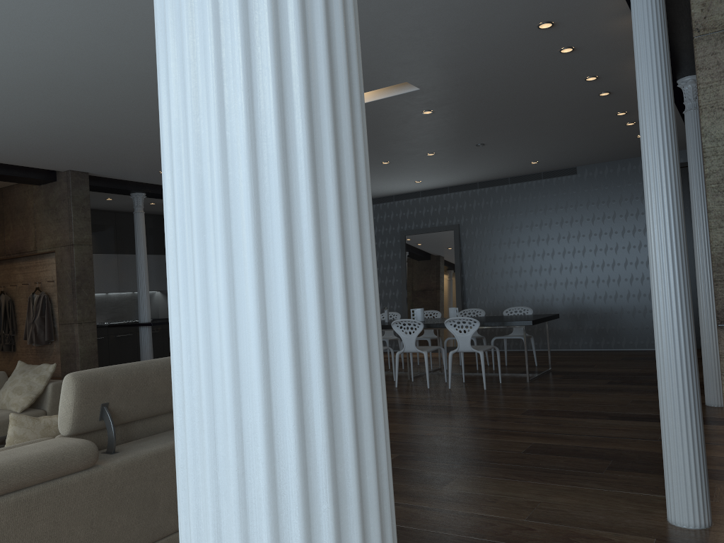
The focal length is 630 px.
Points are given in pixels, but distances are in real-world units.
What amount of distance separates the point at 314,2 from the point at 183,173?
0.16 m

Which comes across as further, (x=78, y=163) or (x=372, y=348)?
(x=78, y=163)

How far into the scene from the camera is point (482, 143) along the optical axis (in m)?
8.10

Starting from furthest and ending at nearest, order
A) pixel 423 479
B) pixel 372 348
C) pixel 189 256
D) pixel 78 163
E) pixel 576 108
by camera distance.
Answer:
pixel 78 163 → pixel 576 108 → pixel 423 479 → pixel 372 348 → pixel 189 256

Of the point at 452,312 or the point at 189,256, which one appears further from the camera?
the point at 452,312

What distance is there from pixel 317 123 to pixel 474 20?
4.23 meters

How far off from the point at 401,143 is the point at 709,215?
586cm

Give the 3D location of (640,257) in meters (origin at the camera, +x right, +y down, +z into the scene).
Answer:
(4.32, -0.21, 9.75)

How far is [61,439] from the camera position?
245 centimetres

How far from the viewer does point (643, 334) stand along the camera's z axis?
31.9 ft

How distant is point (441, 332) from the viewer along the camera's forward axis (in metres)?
11.3

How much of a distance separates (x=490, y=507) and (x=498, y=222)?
807 cm

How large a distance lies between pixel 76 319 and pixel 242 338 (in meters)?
8.40

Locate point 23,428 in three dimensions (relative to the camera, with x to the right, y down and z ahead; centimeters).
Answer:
(-138, 64, 256)

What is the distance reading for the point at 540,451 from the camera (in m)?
4.38

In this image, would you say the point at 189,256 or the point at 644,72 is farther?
the point at 644,72

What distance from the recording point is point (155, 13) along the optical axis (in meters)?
0.51

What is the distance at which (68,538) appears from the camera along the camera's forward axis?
2279 mm

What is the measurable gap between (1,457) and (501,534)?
7.11 feet

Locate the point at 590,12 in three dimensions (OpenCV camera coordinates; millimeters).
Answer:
(1557, -1769, 4281)

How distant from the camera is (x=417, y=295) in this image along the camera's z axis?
11657mm

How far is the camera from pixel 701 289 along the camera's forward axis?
18.1 feet

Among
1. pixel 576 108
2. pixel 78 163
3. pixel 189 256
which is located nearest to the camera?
pixel 189 256
